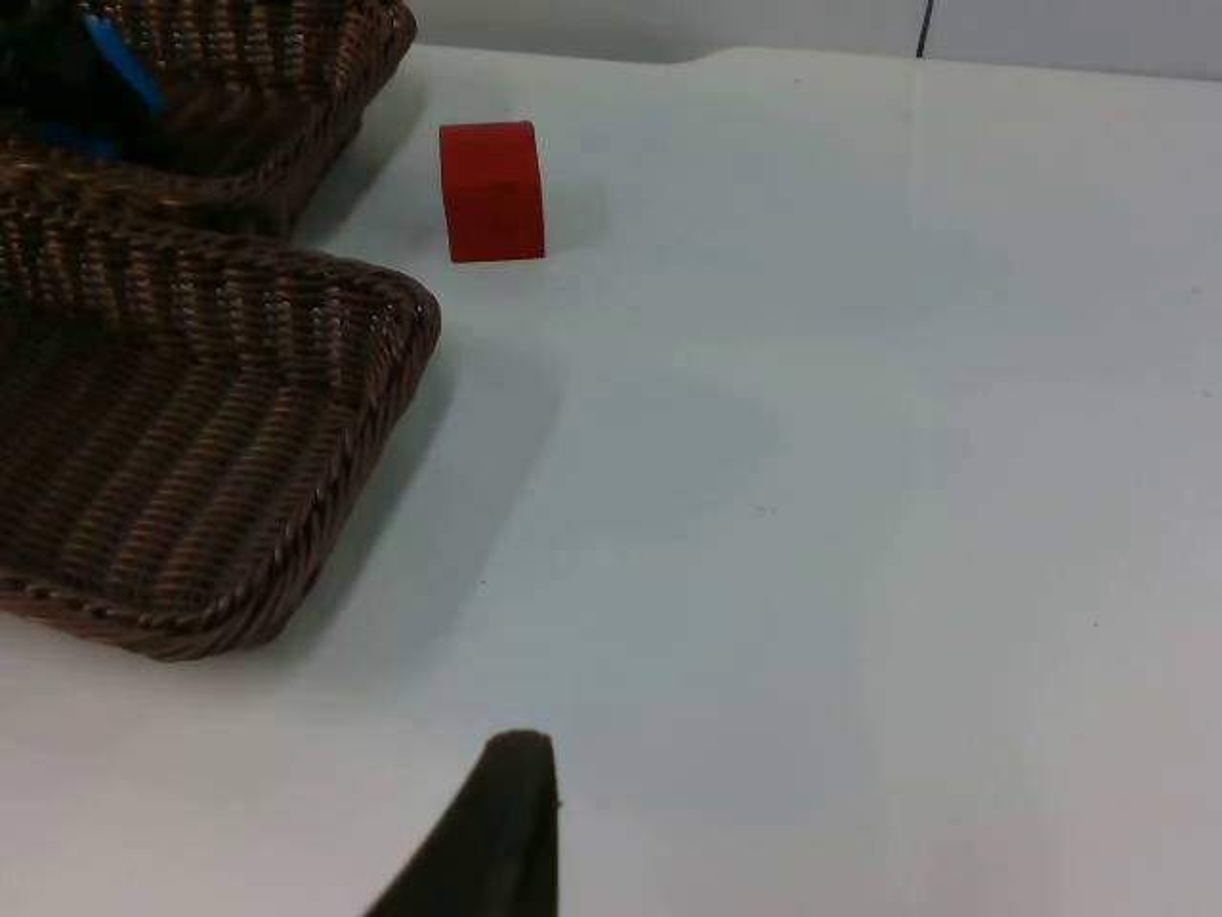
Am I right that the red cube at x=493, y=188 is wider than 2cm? Yes.
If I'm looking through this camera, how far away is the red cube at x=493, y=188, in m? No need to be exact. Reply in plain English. Seen from the camera, the red cube at x=493, y=188 lies at a depth of 0.56m.
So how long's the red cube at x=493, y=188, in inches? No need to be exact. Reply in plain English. Based on the photo, the length of the red cube at x=493, y=188 is estimated at 3in.
